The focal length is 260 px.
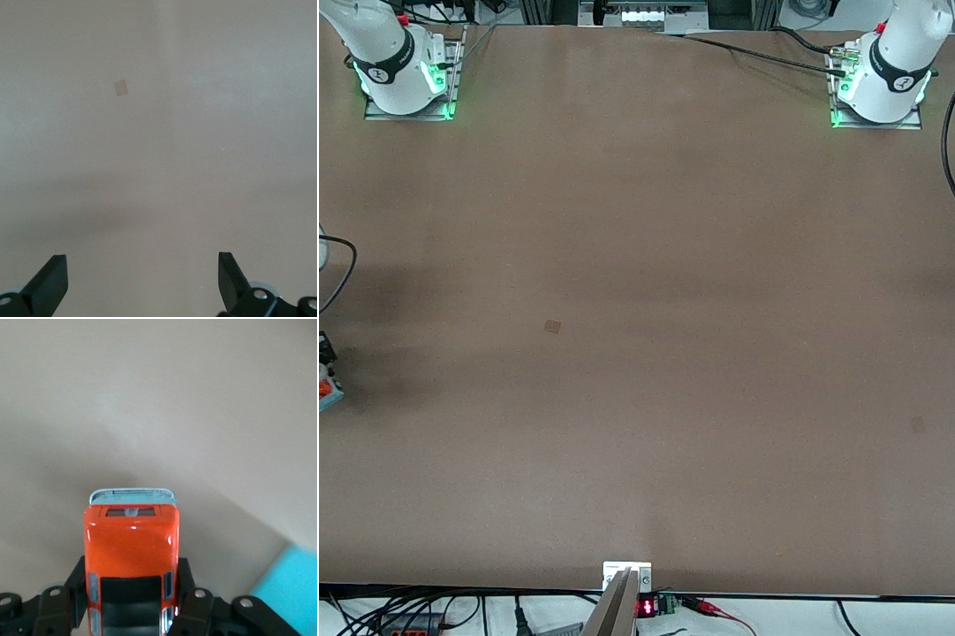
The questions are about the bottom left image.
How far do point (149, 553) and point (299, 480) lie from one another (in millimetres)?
228

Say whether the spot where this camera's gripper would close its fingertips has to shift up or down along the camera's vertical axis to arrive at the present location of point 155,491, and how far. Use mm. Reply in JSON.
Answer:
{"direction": "up", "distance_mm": 47}

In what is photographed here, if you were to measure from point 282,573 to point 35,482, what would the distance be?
10.38 inches

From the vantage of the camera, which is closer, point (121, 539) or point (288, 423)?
point (121, 539)

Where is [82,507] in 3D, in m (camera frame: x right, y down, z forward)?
(-0.077, 0.030, 0.258)

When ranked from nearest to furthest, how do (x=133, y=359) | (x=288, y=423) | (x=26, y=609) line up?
(x=26, y=609) < (x=133, y=359) < (x=288, y=423)

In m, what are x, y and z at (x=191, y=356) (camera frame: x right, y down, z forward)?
(0.033, -0.121, 0.256)

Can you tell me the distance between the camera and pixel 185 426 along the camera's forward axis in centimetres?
26.2

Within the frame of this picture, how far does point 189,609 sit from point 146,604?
0.086 feet

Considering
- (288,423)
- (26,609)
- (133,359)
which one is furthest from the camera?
(288,423)

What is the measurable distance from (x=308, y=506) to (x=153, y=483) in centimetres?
17.4

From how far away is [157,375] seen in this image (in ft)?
0.834

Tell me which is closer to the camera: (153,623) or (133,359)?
(153,623)

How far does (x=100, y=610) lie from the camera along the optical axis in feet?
0.392

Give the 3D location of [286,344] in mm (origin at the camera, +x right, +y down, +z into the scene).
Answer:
(132, -138, 265)

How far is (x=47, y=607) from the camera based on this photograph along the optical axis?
0.341ft

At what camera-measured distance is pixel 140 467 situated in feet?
0.855

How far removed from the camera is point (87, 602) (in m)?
0.123

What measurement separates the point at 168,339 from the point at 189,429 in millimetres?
91

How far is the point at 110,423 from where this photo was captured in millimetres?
253

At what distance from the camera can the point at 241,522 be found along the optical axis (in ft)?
0.910

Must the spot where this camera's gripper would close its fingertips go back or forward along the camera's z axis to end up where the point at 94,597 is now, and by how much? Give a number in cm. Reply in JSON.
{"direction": "back", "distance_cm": 4.5}

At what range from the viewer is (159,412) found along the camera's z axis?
0.845ft

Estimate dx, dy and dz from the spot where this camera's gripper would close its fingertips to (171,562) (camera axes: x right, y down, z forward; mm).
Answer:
(21, -20, -42)

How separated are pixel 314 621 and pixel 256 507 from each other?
0.118 metres

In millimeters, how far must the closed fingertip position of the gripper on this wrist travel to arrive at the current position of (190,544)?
121
